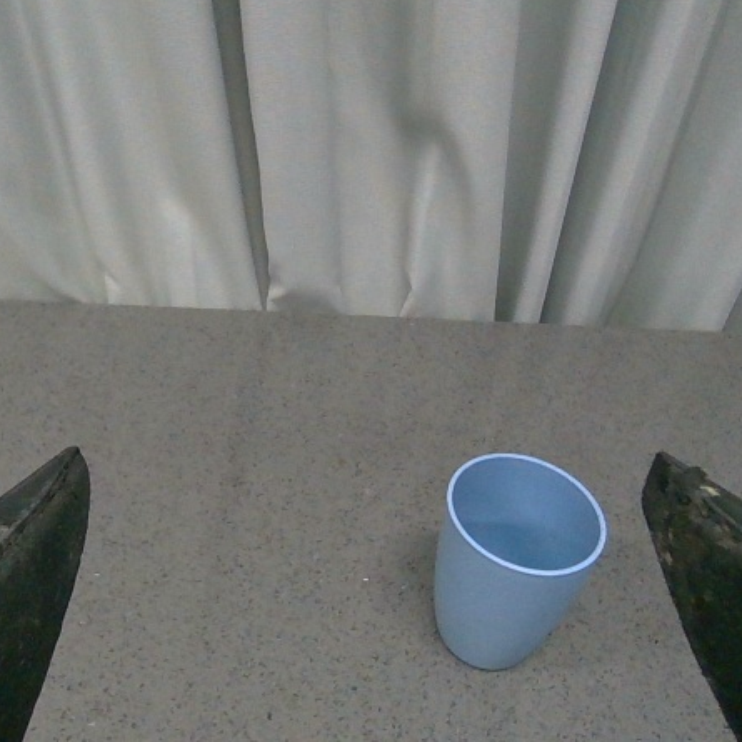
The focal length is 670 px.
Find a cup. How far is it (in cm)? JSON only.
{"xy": [522, 541], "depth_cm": 37.6}
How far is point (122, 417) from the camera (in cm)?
53.0
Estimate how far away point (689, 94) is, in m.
0.579
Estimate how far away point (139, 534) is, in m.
0.434
